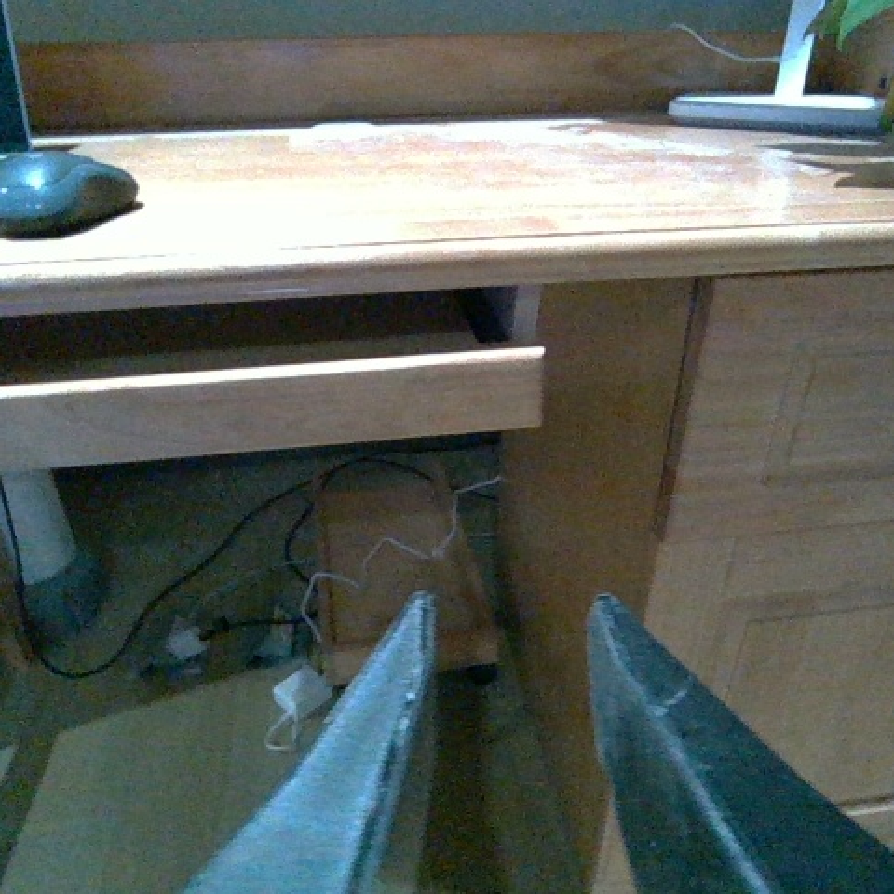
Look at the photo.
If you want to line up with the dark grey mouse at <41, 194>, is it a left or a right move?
Left.
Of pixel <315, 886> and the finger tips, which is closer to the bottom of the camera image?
Pixel <315, 886> is closer to the bottom edge than the finger tips.
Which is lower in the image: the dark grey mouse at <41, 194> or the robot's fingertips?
In the image, the robot's fingertips appear lower than the dark grey mouse at <41, 194>.
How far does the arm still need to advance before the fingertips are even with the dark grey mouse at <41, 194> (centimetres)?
Close to 33.6 centimetres.
